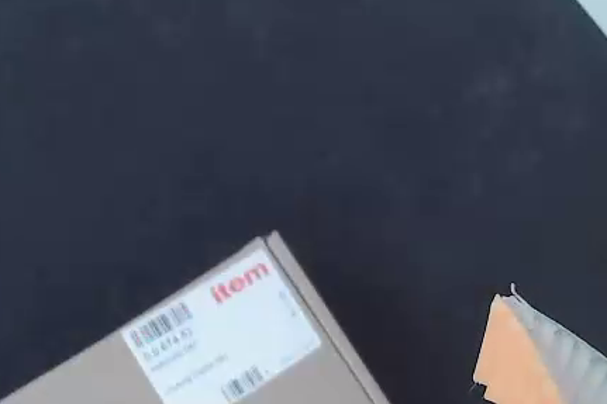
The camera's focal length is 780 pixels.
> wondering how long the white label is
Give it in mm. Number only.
63
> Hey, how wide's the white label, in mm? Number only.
44
